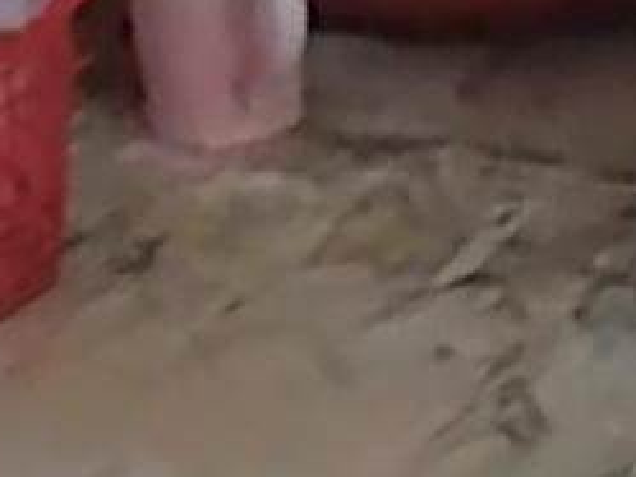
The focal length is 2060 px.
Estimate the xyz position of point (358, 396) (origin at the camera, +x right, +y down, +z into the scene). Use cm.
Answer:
(1.4, 5.5, 71.8)

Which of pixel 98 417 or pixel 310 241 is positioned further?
pixel 310 241

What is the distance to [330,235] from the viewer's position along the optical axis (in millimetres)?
826

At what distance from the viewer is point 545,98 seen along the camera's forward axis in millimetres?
928

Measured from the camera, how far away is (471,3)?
0.950 metres

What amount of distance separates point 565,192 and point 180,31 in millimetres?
180

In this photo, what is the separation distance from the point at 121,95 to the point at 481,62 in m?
0.168

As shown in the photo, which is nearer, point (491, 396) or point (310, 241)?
point (491, 396)

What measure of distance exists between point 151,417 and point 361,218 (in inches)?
5.89

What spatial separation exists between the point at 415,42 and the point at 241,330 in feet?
0.800

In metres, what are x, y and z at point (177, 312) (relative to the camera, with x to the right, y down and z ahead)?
(-0.053, 0.028, 0.785)

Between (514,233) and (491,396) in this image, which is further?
(514,233)

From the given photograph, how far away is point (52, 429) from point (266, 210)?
6.51 inches

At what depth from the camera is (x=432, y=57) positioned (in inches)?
37.88

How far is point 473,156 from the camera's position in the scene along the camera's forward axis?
894 mm

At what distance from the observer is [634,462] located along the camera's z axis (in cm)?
65.8

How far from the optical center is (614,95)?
0.912 metres

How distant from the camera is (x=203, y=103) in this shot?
35.44 inches

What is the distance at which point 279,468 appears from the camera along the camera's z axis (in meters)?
0.684

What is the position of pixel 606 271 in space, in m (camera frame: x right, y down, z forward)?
(0.109, 0.013, 0.773)

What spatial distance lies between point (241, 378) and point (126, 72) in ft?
0.896
